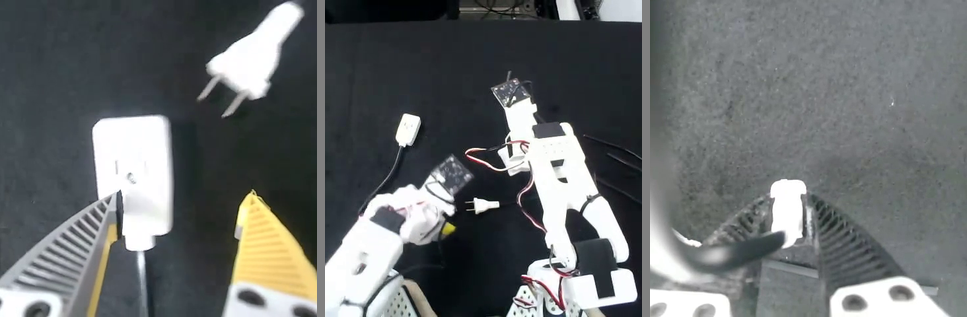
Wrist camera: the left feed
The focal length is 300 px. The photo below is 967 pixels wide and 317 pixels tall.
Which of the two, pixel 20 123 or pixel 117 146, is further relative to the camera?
pixel 20 123

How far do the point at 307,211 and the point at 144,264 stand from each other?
79 mm

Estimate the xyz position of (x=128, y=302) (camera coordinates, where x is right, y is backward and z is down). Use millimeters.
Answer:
(-15, -149, 71)

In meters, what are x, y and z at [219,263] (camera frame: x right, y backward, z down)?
(0.028, -0.145, 0.049)

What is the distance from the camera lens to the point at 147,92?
0.144 meters

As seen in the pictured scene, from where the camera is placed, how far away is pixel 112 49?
14.5cm

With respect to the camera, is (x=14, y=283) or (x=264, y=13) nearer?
(x=14, y=283)

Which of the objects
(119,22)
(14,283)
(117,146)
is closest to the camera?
(14,283)

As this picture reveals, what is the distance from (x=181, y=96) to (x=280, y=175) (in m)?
0.058

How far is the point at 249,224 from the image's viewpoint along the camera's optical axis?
109 millimetres

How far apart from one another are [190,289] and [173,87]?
9.7 centimetres

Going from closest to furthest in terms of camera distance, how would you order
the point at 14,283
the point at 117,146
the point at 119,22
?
1. the point at 14,283
2. the point at 117,146
3. the point at 119,22

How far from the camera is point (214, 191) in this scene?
144mm

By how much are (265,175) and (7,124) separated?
0.424 ft

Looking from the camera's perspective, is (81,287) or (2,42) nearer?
(81,287)

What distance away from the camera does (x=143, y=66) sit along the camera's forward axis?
0.472ft

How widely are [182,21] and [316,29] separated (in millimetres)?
59

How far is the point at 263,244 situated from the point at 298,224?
0.175 feet

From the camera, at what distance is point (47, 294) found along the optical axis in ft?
0.234

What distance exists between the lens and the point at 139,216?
4.79 inches

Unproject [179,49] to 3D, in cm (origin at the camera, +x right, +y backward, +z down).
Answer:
(1.0, -14.2, -5.1)

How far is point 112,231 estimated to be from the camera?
11.0cm

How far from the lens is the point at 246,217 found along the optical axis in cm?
11.3
